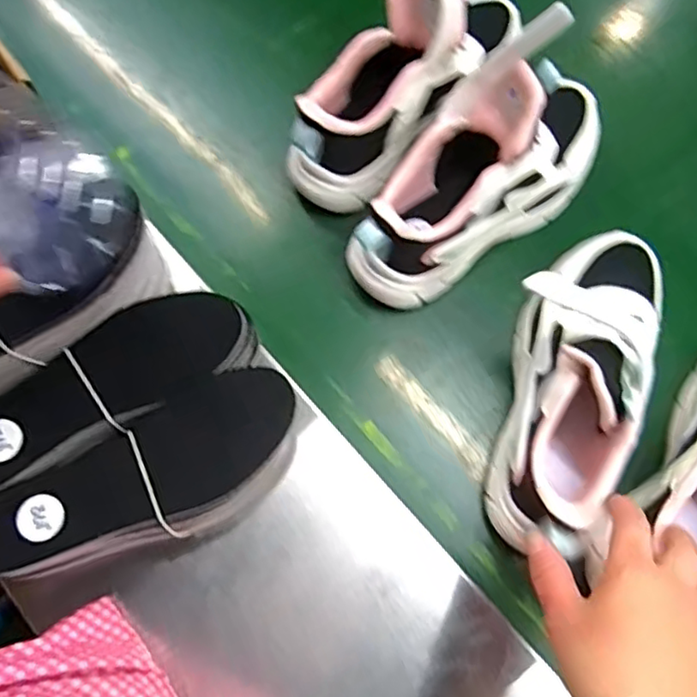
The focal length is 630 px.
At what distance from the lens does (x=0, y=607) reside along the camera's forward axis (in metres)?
0.573

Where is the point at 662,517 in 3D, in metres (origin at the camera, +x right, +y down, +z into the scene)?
(0.191, 0.102, 0.379)

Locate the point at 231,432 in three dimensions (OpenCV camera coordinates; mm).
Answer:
(-75, 54, 417)

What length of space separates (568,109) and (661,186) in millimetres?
110

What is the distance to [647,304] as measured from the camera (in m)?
0.445

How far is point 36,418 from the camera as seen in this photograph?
430 mm

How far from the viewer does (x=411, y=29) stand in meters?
0.485

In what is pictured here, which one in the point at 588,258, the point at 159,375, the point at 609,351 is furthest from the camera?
the point at 588,258

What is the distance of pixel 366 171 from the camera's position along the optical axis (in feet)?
1.686

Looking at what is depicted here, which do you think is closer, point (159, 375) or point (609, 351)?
point (609, 351)

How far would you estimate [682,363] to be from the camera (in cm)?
49.5

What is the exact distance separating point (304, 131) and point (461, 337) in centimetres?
20.4

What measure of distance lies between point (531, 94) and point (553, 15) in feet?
0.163

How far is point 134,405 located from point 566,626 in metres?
0.293

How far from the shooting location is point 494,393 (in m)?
0.523

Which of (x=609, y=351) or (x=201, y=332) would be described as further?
(x=201, y=332)

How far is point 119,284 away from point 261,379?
0.117 metres

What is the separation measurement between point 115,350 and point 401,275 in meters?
0.211

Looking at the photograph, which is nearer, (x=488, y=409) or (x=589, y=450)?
(x=589, y=450)

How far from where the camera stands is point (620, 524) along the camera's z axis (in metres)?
0.327

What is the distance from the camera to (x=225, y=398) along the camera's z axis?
42.6 centimetres

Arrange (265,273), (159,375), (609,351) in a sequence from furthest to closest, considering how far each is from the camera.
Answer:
1. (265,273)
2. (159,375)
3. (609,351)

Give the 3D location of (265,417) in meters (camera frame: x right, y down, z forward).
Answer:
(-0.054, 0.044, 0.416)
